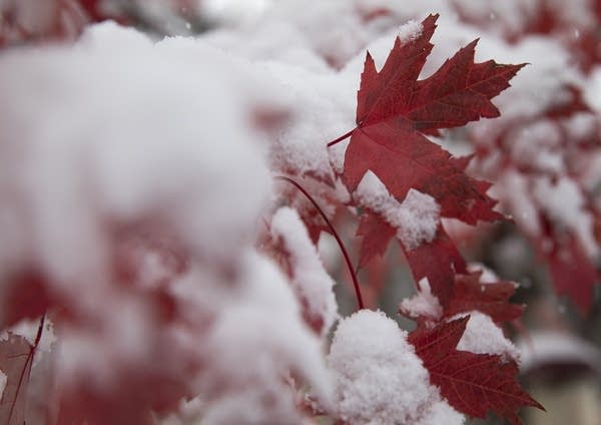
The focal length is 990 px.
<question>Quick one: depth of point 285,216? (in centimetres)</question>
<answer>38.1</answer>
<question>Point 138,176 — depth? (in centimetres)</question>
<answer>24.0</answer>
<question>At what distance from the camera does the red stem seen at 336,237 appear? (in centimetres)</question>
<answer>33.8</answer>
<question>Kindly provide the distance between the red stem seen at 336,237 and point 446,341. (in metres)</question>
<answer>0.051</answer>
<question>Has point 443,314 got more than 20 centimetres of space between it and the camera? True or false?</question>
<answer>True.</answer>
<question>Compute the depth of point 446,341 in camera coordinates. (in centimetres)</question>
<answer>32.1</answer>
